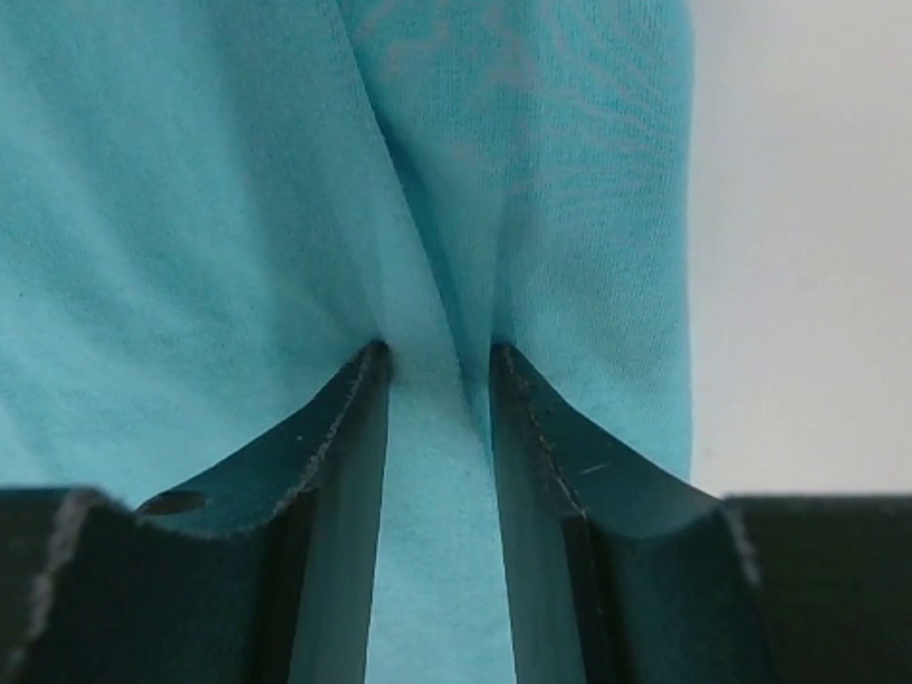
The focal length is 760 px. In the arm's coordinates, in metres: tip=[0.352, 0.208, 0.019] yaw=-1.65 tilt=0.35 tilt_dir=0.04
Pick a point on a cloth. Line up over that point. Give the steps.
Cloth: pixel (212, 98)
Spot straight below the gripper: (430, 347)
Gap right in the image ≈ -0.035 m
Gap up in the image ≈ 0.050 m
Image right, in the arm's axes = (cos(yaw), sin(yaw)) = (cos(-1.65), sin(-1.65)) = (-0.079, -0.997)
Image up, in the arm's axes = (-sin(yaw), cos(yaw)) = (0.997, -0.079)
Move = gap right × image right + gap up × image up = -0.035 × (-0.079, -0.997) + 0.050 × (0.997, -0.079) = (0.053, 0.031) m
Goal = tip + move = (0.352, 0.208) + (0.053, 0.031) = (0.405, 0.239) m
Distance to move = √(0.053² + 0.031²) = 0.061 m
Lined up to begin with (within 0.02 m)? 0.061 ≥ 0.02, so no
